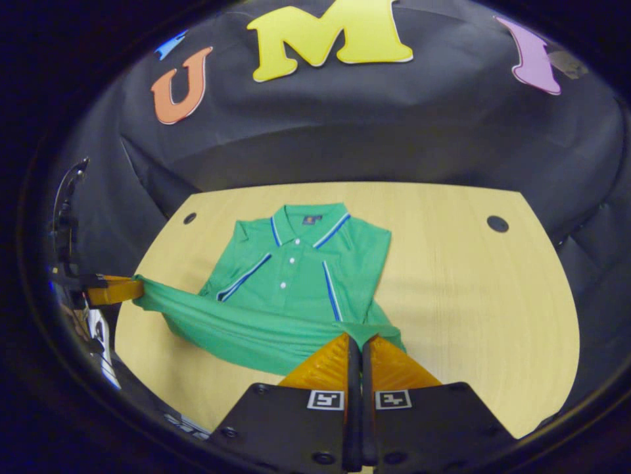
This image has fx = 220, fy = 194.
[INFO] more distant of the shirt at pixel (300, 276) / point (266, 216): point (266, 216)
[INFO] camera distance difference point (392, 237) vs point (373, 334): 26 cm
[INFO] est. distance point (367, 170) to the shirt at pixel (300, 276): 35 cm
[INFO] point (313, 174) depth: 56 cm
